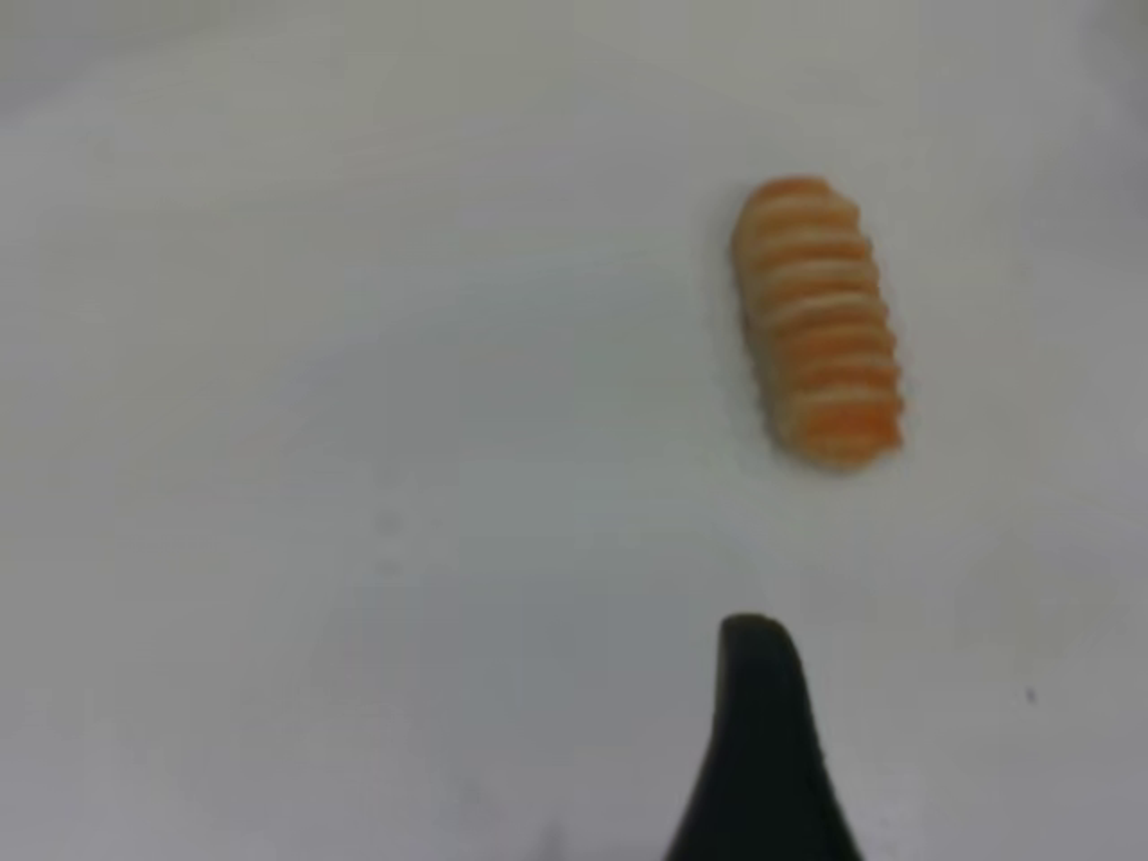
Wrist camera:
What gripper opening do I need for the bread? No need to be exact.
About 6 cm.
